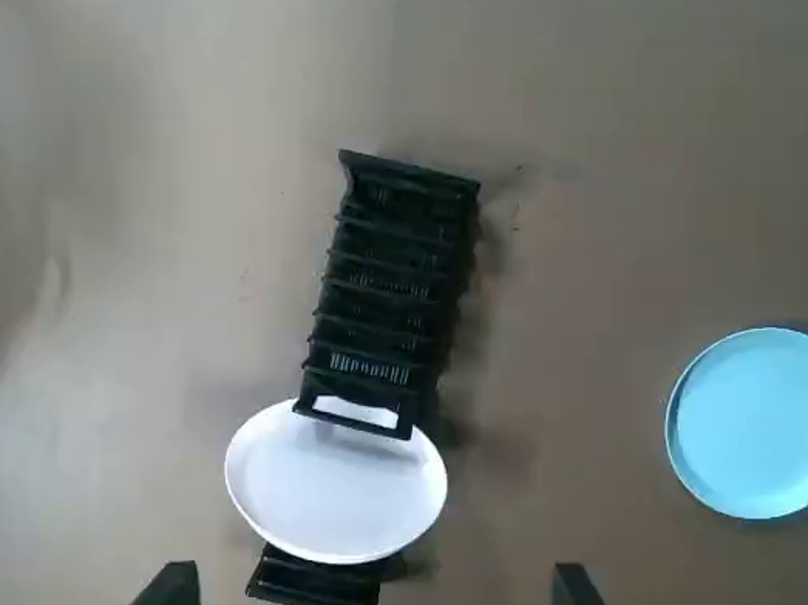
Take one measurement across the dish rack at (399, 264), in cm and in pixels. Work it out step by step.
Actual size ≈ 12.6 cm
Edge pixels: (323, 285), (455, 309)
Size in the image = √((455 - 323)² + (309 - 285)²) = 134 px
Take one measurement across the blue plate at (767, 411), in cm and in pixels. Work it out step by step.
Actual size ≈ 18.4 cm
Edge pixels: (764, 329), (764, 517)
Size in the image = 517 - 329 = 188 px
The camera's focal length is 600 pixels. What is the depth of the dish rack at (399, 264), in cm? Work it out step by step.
Distance from the camera = focal length × actual size / size in the image = 600 × 12.6 / 134 = 56.4 cm
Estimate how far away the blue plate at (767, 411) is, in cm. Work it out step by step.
Distance from the camera = focal length × actual size / size in the image = 600 × 18.4 / 188 = 58.7 cm
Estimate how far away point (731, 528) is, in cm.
59.0
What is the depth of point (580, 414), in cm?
58.2
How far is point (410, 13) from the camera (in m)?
0.546
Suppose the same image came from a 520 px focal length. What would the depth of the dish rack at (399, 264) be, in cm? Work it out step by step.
Distance from the camera = focal length × actual size / size in the image = 520 × 12.6 / 134 = 48.9 cm
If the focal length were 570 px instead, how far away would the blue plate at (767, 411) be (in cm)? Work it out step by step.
Distance from the camera = focal length × actual size / size in the image = 570 × 18.4 / 188 = 55.8 cm
